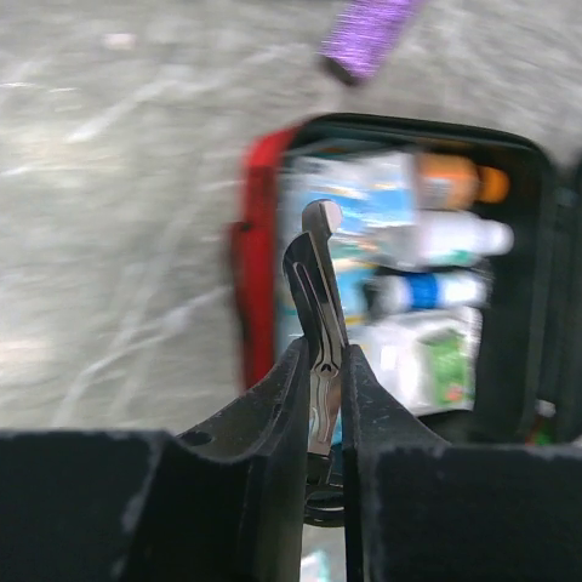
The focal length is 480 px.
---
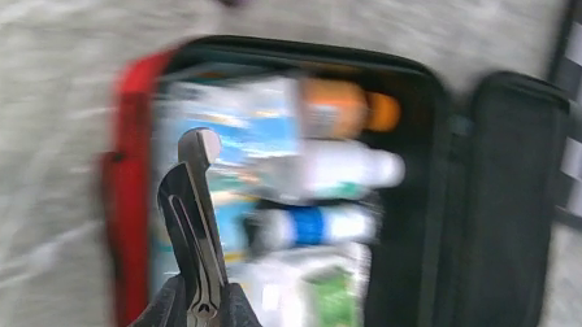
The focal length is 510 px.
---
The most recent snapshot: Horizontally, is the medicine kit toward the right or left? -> right
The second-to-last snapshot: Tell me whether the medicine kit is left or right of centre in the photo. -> right
